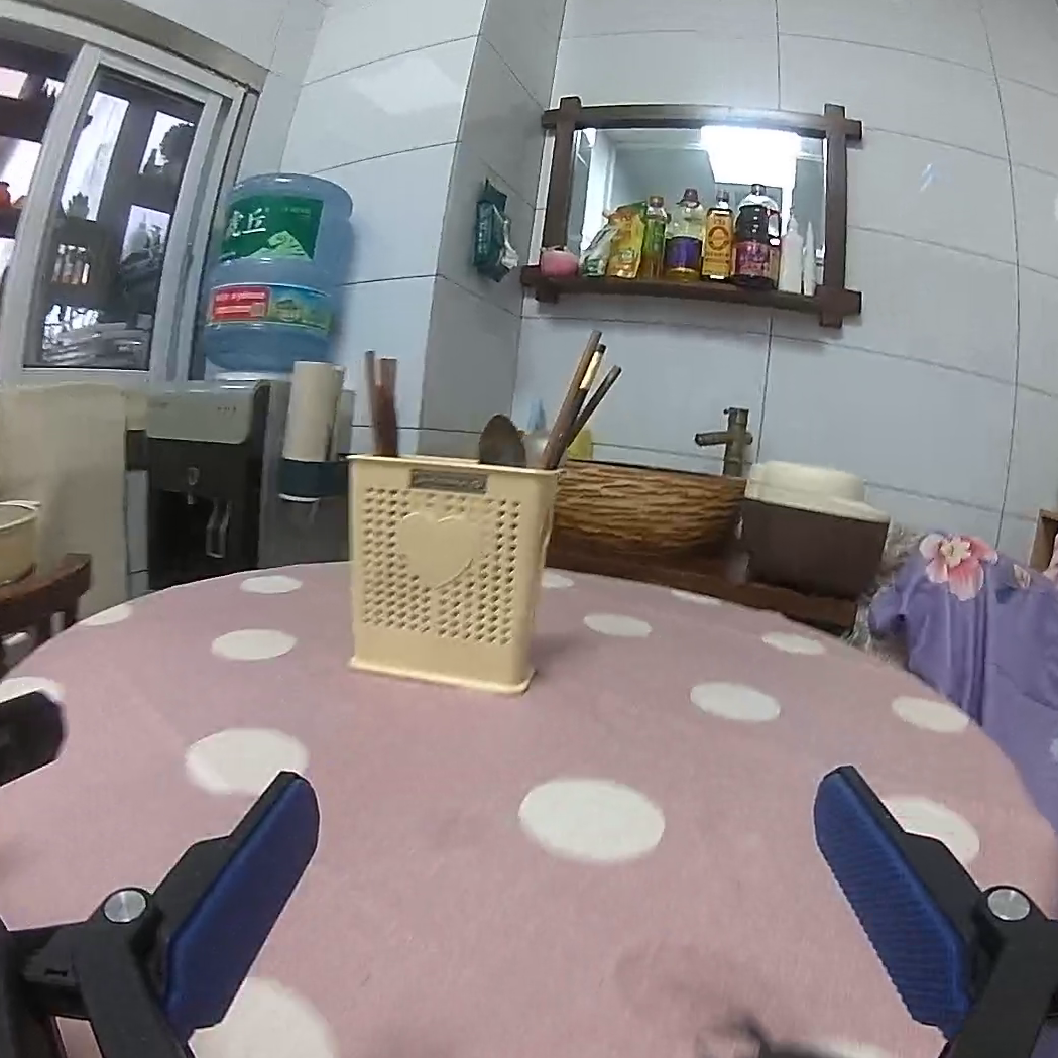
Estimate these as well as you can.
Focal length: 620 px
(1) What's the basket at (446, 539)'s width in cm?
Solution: 13.3
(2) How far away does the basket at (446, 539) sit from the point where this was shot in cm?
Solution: 40.3
